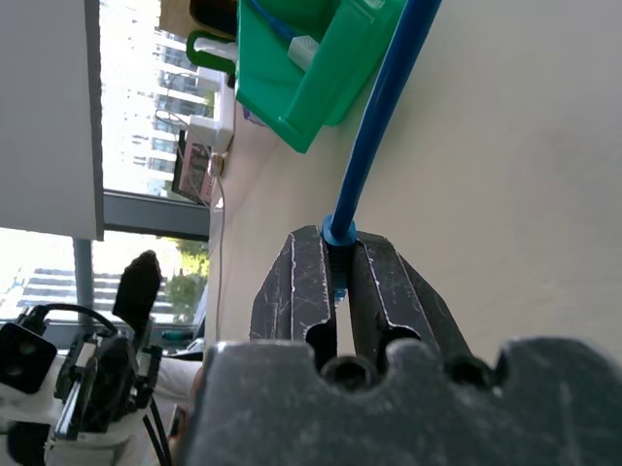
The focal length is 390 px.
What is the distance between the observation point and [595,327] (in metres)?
0.12

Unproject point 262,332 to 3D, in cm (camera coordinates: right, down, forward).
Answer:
(-0.7, 1.7, 6.4)

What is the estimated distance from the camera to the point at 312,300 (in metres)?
0.07

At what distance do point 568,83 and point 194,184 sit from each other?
0.89 meters

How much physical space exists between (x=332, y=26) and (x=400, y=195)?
10.6 cm

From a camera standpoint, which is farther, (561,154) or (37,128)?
(37,128)

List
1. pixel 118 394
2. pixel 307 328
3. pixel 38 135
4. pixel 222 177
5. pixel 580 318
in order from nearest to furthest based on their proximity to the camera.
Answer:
1. pixel 307 328
2. pixel 580 318
3. pixel 118 394
4. pixel 222 177
5. pixel 38 135

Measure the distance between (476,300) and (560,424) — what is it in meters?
0.12

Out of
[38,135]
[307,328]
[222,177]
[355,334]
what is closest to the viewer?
[307,328]

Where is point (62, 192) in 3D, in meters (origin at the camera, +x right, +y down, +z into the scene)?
(-0.677, -0.112, 1.055)

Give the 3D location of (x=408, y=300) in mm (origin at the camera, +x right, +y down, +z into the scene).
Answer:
(18, 12, 68)

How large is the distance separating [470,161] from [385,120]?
11.2cm

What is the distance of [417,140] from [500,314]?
103 millimetres

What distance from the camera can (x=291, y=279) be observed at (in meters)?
0.07

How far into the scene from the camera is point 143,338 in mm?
298

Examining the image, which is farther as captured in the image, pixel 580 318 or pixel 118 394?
pixel 118 394

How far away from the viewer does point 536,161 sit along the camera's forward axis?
0.459 feet

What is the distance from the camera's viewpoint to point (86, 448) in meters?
0.27

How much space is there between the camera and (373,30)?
0.22m

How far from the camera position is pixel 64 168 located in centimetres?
99.5

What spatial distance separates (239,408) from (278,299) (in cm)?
2.5

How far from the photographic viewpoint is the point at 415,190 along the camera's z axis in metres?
0.20

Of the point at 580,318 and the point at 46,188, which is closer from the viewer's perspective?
the point at 580,318
